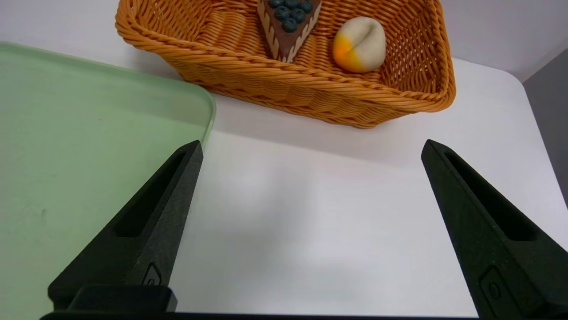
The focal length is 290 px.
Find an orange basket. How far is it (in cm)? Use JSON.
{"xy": [202, 32], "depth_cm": 34.2}
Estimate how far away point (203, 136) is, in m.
0.285
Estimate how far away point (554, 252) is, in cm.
7.0
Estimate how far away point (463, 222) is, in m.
0.090
